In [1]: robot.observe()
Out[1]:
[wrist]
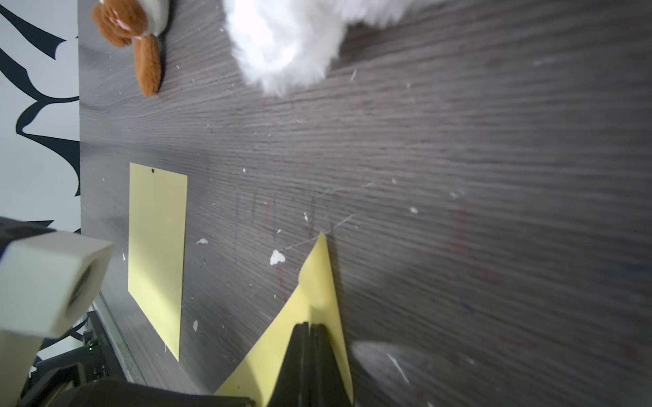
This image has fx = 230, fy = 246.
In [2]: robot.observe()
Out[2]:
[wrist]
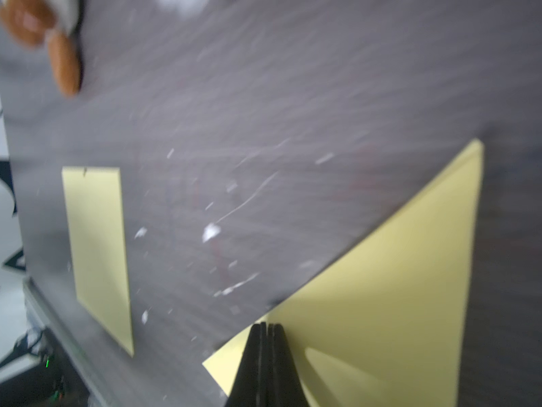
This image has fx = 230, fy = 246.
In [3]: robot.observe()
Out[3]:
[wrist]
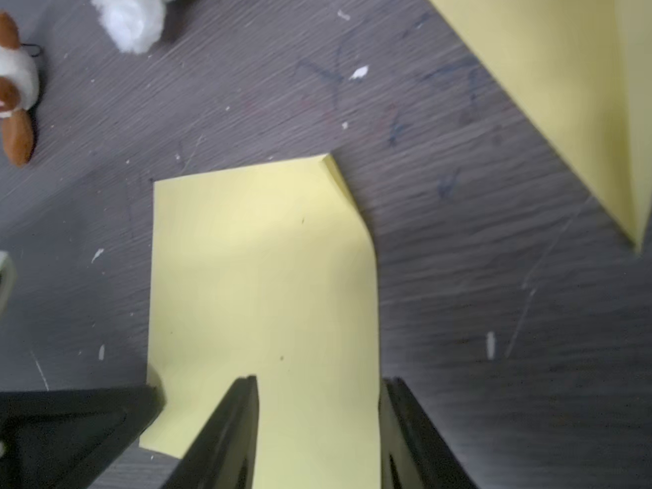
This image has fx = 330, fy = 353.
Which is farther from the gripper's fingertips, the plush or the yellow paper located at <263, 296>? the plush
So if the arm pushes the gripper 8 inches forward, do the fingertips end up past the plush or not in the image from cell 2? yes
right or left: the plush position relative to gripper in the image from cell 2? left
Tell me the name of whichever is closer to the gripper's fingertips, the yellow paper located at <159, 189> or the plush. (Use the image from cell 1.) the yellow paper
